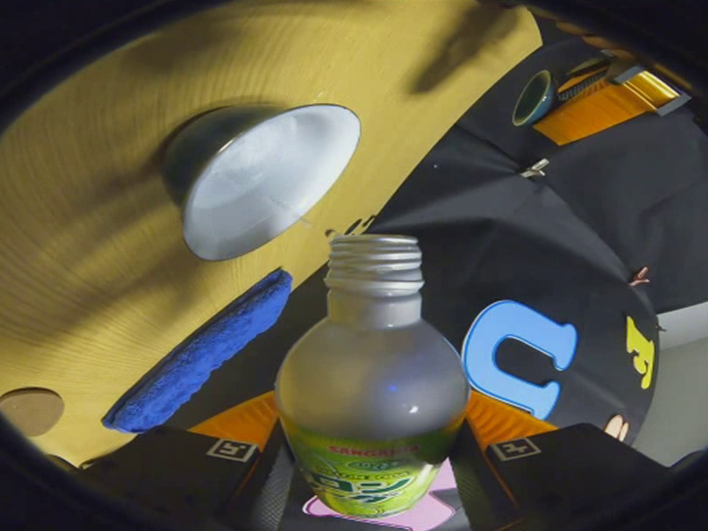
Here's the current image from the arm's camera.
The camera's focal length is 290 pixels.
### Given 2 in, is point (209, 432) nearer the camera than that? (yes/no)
no

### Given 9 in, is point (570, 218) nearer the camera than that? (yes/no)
no

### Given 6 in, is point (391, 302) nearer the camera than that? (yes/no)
yes

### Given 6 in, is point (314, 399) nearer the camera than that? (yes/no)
yes

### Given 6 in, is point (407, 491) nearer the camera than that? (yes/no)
yes

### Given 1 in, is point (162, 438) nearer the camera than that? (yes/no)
no

